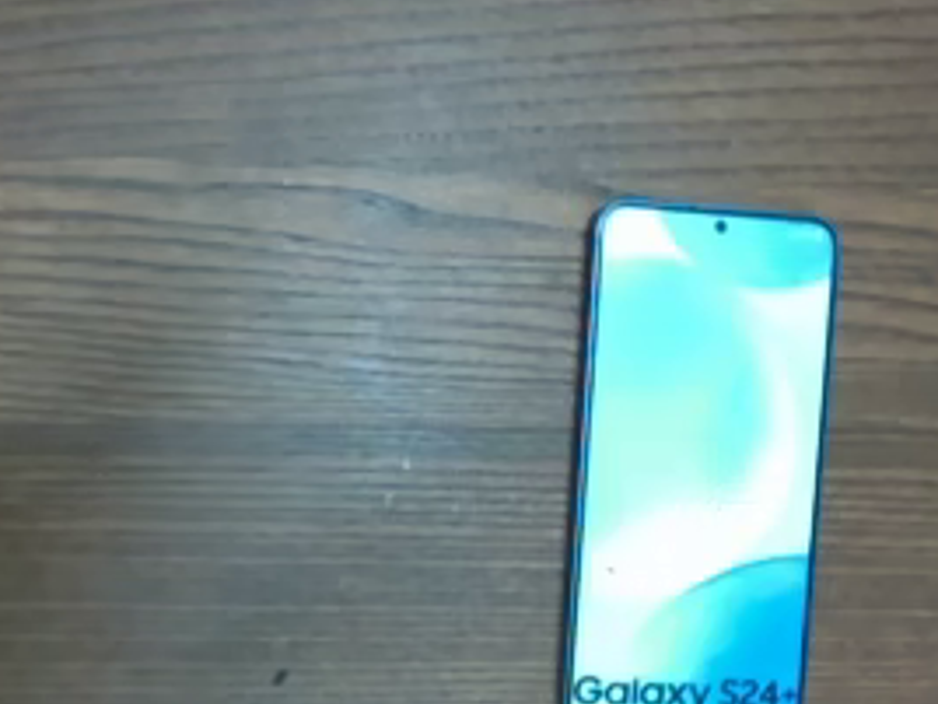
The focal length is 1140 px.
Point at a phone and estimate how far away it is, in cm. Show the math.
Location: (708, 274)
Endpoints: (580, 464), (817, 483)
Size in the image = √((817 − 580)² + (483 − 464)²) = 238 px
Physical size ≈ 7.4 cm
Depth = focal length × physical size / size in the image = 1140 × 7.4 / 238 = 35.4 cm
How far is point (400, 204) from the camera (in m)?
0.329
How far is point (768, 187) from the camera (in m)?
0.343
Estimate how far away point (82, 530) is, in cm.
32.3
